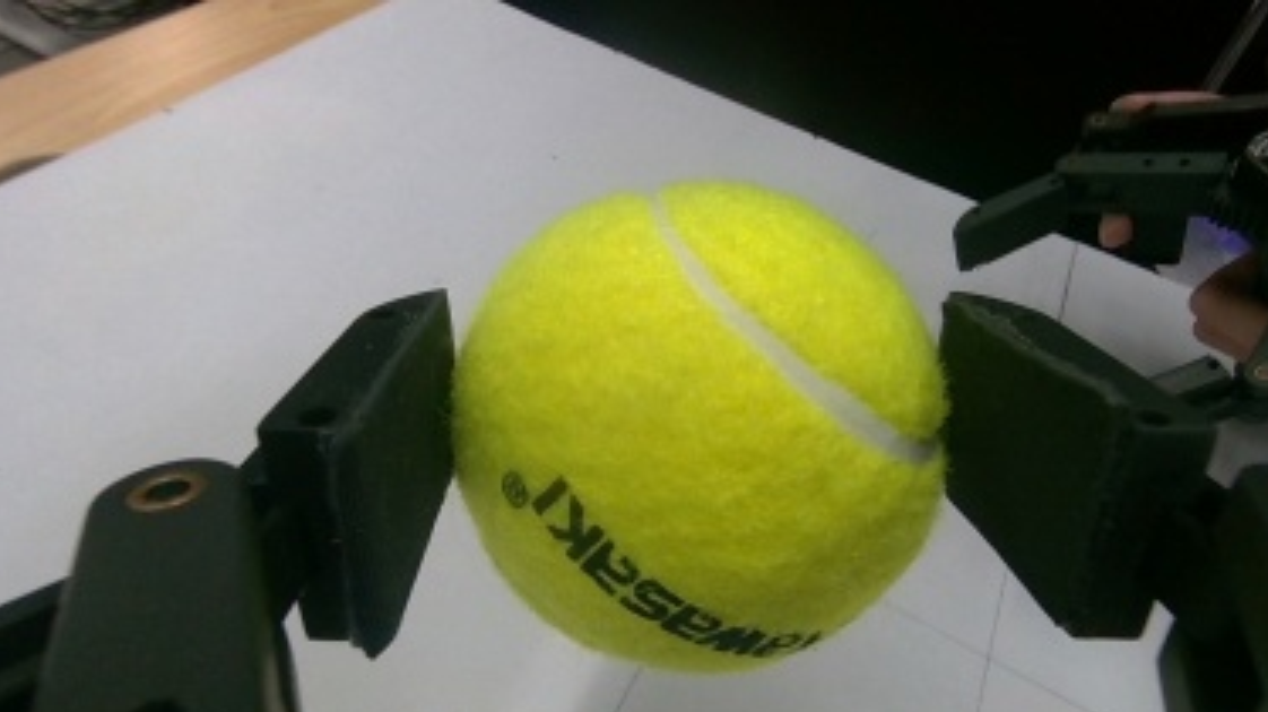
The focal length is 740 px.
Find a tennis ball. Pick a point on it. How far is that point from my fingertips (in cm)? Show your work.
Where the fingertips would meet: at (679, 375), depth: about 10.8 cm
Tennis ball: at (700, 398), depth: about 8.2 cm
Ahead = object depth - fingertip depth = 8.2 - 10.8 = -2.6 cm
Right of the fingertips: about 0.1 cm
Down from the fingertips: about 0.4 cm
Total distance = sqrt(ahead^2 + right^2 + down^2) = sqrt((-2.6)^2 + 0.1^2 + 0.4^2) = 2.6 cm
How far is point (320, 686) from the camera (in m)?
0.188
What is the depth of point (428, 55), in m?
0.390
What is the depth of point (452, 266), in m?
0.292
